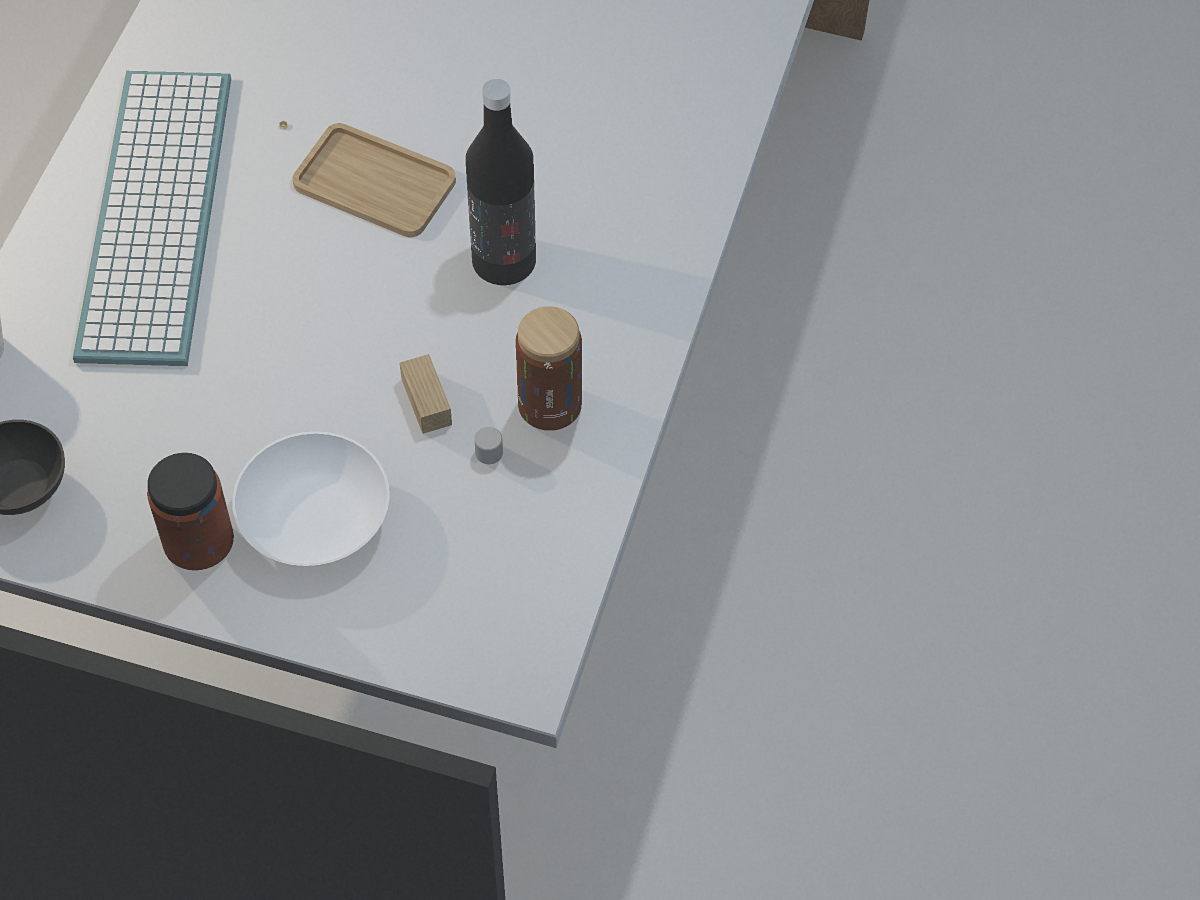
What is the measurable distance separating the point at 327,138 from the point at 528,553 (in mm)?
629

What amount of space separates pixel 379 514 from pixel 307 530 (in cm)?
8.3

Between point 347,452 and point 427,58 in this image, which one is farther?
point 427,58

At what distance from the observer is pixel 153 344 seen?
2.56 m

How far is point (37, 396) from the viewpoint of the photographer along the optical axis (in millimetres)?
2545

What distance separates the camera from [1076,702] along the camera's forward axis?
303.9 centimetres

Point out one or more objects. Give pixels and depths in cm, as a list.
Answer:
- bottle (501, 193): 249.0 cm
- keyboard (154, 220): 266.3 cm

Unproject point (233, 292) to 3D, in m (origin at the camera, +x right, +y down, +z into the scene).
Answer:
(-0.429, -0.184, 2.625)

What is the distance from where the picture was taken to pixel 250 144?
9.005ft

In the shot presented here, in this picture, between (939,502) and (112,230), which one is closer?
(112,230)

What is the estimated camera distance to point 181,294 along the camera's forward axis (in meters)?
2.60

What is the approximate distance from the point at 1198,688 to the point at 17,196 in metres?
1.91

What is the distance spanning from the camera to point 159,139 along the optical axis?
2726mm

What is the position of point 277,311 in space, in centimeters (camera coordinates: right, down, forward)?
(-37.5, -16.1, 261.1)

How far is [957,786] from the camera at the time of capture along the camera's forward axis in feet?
9.75

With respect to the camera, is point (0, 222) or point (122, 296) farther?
point (0, 222)

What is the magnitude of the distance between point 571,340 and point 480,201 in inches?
8.51

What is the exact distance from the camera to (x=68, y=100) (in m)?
3.59
